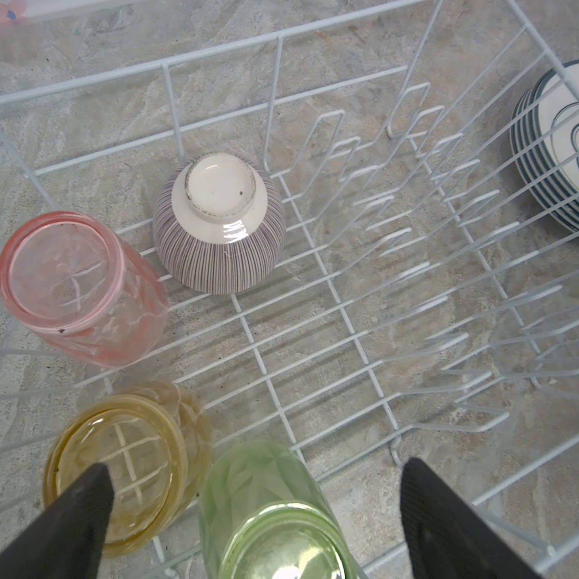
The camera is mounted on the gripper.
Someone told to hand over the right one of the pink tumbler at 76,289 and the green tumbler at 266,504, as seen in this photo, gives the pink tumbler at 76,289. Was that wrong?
yes
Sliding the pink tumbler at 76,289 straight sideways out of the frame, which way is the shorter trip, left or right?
left
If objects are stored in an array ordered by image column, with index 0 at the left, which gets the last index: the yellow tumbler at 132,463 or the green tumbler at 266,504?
the green tumbler
